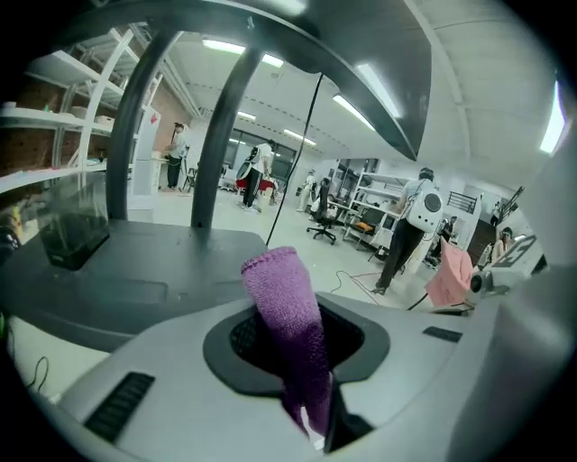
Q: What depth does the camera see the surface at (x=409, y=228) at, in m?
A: 1.435 meters
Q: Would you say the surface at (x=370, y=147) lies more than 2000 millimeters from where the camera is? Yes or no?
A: Yes
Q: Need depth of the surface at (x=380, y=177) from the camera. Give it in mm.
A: 3421 millimeters
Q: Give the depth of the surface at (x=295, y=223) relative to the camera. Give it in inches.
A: 134.8 inches
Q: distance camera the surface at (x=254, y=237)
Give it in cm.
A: 30.9 centimeters
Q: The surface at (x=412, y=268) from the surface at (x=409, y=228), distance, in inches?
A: 71.4 inches
